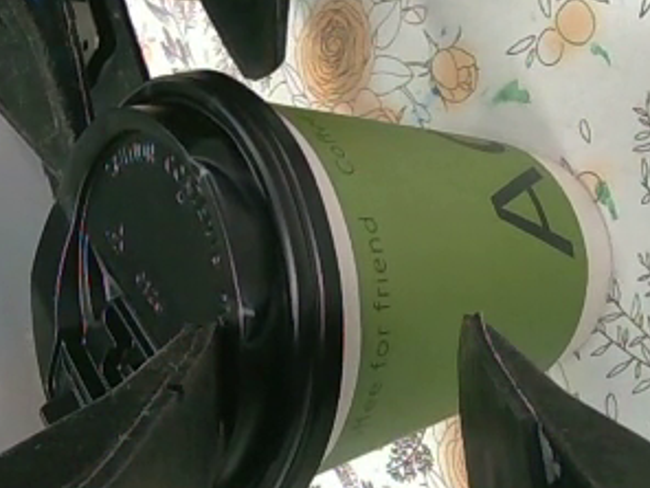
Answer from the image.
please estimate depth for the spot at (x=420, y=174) around 17.4 centimetres
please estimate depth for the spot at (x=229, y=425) around 14.5 centimetres
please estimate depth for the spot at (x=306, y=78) around 31.2 centimetres
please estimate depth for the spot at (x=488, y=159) around 19.8 centimetres
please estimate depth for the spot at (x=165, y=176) around 15.4 centimetres
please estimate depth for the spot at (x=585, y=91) around 22.1 centimetres
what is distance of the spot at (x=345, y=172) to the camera around 15.8 centimetres
